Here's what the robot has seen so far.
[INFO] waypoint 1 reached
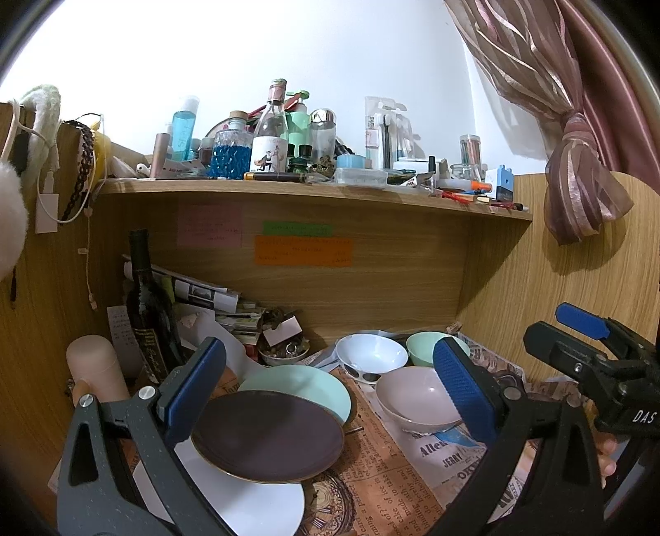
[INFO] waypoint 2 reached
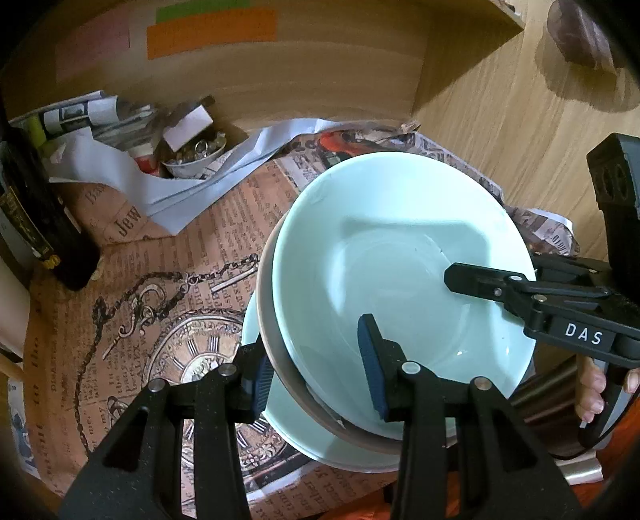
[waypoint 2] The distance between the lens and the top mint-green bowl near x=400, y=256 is 15.3 cm.
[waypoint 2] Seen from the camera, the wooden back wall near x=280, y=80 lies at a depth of 32.8 cm.
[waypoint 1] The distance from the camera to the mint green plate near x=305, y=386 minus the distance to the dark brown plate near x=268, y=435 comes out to 14.3 cm.
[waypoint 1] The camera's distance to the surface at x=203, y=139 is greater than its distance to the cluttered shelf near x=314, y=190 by 9.0 cm.
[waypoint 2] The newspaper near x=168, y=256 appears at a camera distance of 22.3 cm.
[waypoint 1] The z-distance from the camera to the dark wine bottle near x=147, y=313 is 26.6 cm.
